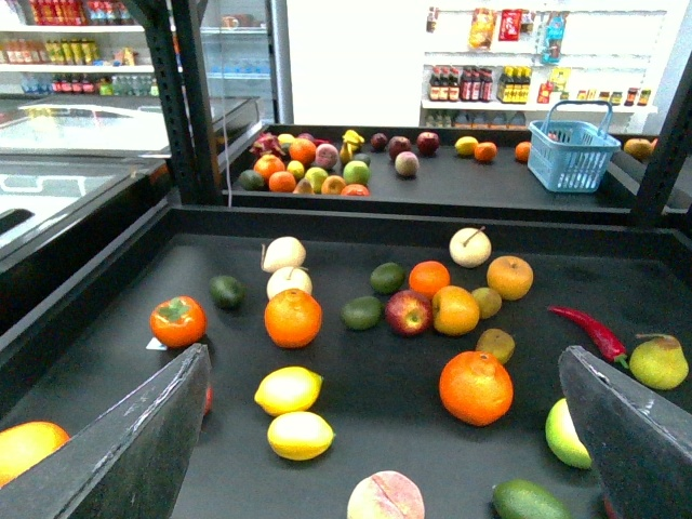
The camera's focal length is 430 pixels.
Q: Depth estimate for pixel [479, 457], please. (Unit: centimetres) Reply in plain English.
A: The camera sees pixel [479, 457] at a depth of 55.4 cm.
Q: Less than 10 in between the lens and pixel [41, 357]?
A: No.
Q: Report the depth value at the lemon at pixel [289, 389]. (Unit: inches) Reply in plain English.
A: From the lens, the lemon at pixel [289, 389] is about 23.3 in away.
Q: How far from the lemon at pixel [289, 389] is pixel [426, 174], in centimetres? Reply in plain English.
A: The direct distance between pixel [426, 174] and the lemon at pixel [289, 389] works out to 113.1 cm.
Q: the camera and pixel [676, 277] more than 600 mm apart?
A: Yes.
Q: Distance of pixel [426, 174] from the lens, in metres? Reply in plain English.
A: Relative to the camera, pixel [426, 174] sits at a depth of 1.541 m.
